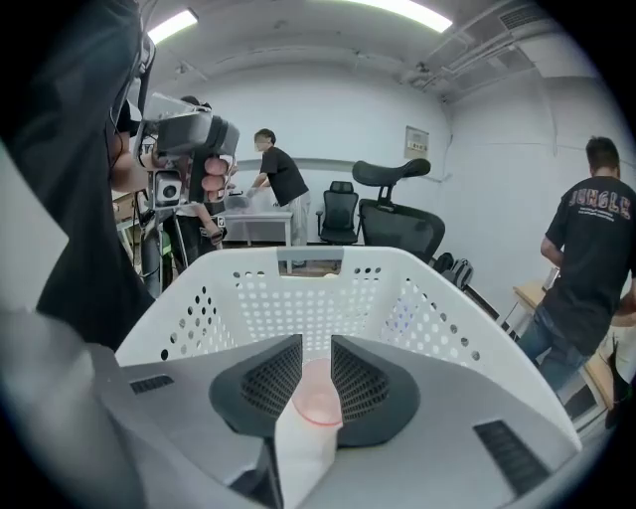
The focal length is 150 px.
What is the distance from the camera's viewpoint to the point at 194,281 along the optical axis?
12.5 cm

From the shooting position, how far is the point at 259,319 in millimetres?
203

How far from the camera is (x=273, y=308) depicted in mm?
199

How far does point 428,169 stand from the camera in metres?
0.442

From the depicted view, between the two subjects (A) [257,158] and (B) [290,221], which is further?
(A) [257,158]

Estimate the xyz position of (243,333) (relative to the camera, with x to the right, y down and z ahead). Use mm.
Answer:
(-111, 113, 206)

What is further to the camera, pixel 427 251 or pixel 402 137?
pixel 402 137

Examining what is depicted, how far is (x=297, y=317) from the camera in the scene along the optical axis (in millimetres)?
210

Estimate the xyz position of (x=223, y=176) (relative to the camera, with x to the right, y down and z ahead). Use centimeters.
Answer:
(-10.2, -9.2, 13.8)

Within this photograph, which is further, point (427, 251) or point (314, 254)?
point (427, 251)

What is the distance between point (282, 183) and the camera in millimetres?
1544

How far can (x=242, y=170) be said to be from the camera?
6.657 feet

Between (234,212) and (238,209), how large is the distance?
0.065 metres

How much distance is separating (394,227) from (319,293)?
0.654 meters

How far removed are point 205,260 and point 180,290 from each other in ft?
0.160

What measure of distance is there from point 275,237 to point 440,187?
3.187 meters

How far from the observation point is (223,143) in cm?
9.1

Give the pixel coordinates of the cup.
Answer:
(319, 393)
